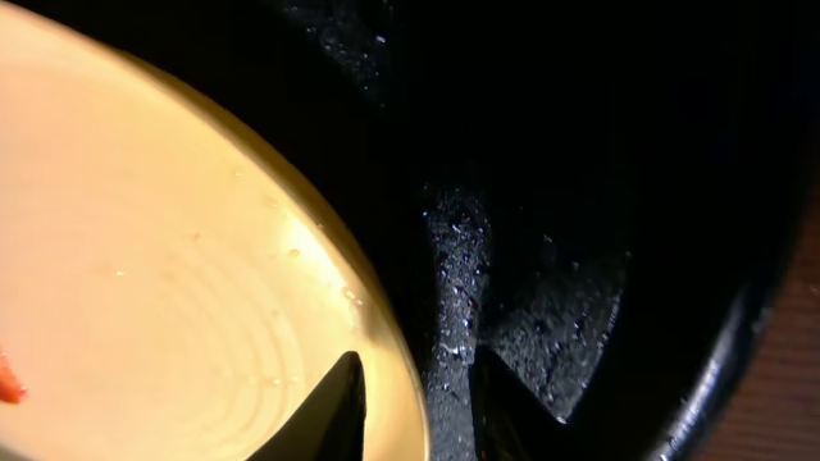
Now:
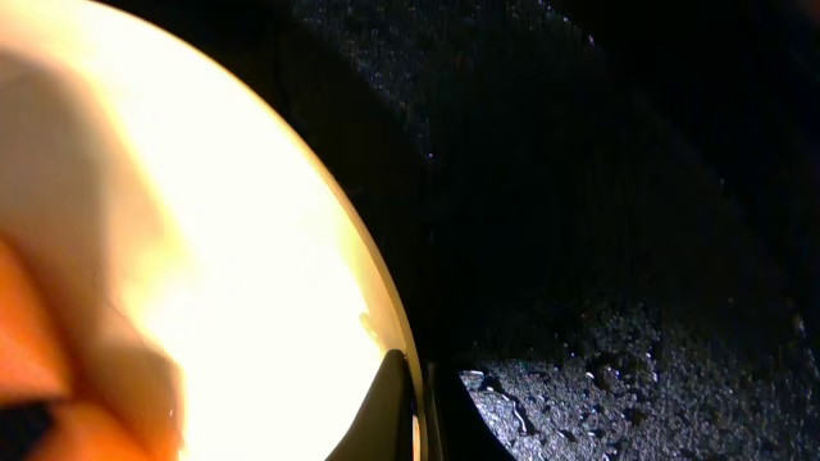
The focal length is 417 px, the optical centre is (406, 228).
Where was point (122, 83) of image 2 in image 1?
out of view
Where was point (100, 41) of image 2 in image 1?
out of view
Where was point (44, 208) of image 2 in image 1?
out of view
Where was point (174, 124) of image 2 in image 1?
out of view
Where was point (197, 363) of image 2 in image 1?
out of view
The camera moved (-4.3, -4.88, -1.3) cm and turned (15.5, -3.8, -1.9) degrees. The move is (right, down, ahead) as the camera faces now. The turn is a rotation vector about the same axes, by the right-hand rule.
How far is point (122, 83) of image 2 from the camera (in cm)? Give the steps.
Same point in image 1: out of view, so can't triangulate
Depth ≈ 9.7 cm
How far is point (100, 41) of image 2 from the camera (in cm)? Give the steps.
Same point in image 1: out of view, so can't triangulate
Depth ≈ 9.5 cm
